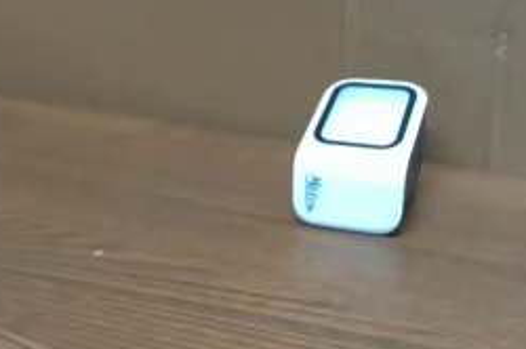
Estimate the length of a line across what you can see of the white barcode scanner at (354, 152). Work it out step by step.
Actual span ≈ 9.5 cm
Endpoints: (299, 145), (419, 162)
Apparent span = √((419 - 299)² + (162 - 145)²) = 121 px
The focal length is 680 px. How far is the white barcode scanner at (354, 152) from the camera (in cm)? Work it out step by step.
Distance from the camera = focal length · actual span / apparent span = 680 · 9.5 / 121 = 53.4 cm
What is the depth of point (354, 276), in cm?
48.2
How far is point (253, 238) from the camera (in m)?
0.538
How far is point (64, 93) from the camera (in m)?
0.922
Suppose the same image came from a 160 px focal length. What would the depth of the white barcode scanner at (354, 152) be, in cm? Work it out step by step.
Distance from the camera = focal length · actual span / apparent span = 160 · 9.5 / 121 = 12.6 cm
